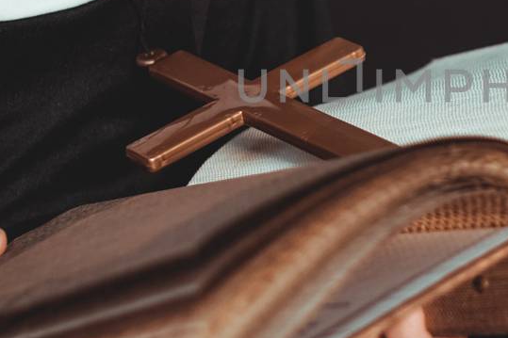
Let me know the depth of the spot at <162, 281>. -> 573 millimeters
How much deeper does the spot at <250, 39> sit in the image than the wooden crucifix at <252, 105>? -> 250 millimeters
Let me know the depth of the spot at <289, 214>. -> 592 millimeters
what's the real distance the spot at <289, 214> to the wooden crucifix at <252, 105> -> 227 millimeters
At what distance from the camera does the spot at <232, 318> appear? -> 571 millimeters
